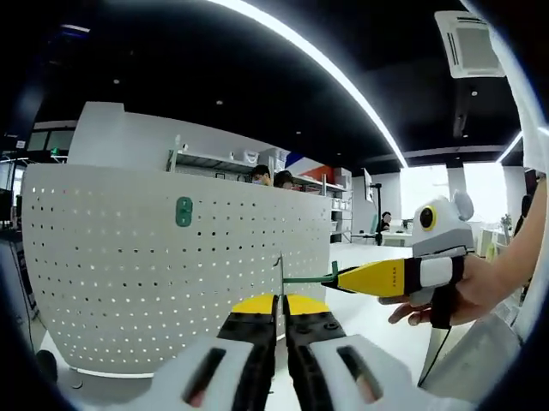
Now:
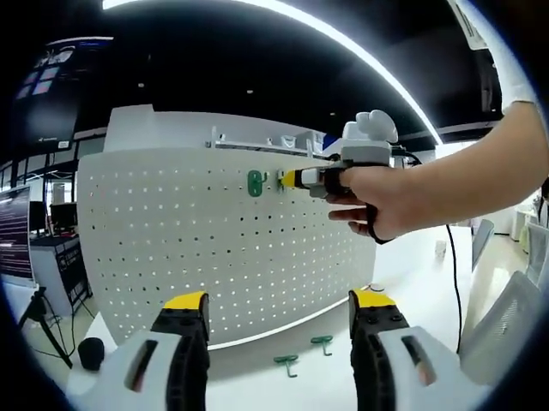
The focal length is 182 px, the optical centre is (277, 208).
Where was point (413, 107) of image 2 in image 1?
[383, 131]
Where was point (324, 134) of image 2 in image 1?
[288, 152]
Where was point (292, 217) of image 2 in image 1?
[224, 250]
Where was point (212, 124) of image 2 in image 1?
[177, 132]
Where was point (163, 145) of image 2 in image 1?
[128, 148]
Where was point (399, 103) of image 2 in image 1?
[369, 127]
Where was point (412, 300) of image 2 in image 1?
[366, 334]
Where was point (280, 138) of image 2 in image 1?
[243, 153]
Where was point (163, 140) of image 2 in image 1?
[128, 143]
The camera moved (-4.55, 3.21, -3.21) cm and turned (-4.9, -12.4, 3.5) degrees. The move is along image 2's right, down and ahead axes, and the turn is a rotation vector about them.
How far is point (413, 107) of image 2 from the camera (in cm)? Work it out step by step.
Same point in image 1: (383, 131)
Lens distortion: too large to triangulate
Depth by eye ~ 209.9 cm
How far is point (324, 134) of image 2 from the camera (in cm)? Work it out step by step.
Same point in image 1: (288, 152)
Lens distortion: too large to triangulate
Depth by eye ~ 383.5 cm
